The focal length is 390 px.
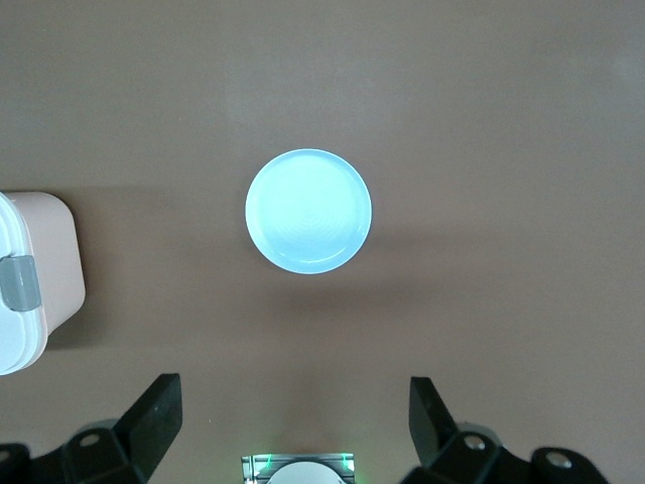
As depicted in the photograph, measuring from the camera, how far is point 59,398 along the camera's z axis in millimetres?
657

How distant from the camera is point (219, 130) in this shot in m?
0.56

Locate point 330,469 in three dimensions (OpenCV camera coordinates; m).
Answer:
(0.009, 0.393, 0.674)

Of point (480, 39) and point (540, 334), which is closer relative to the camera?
point (480, 39)

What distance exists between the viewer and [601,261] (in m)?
0.61

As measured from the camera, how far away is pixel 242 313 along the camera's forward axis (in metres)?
0.62

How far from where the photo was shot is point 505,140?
0.57m

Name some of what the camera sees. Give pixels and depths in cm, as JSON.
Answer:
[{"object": "light blue plate", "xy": [308, 211], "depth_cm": 58.5}, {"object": "white lidded box", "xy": [31, 282], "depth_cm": 45.3}]

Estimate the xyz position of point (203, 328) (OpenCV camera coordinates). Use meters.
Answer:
(-0.197, 0.137, 0.630)

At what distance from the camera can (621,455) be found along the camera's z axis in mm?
691

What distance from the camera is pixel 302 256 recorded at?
59.9cm

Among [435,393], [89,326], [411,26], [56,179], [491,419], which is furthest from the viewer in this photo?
[491,419]

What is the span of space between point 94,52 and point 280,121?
0.898ft

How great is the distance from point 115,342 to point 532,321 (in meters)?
0.68

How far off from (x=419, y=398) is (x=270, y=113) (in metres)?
0.50

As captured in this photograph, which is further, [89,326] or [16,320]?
[89,326]

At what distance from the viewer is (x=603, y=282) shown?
0.62m

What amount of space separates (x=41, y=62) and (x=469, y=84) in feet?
1.97
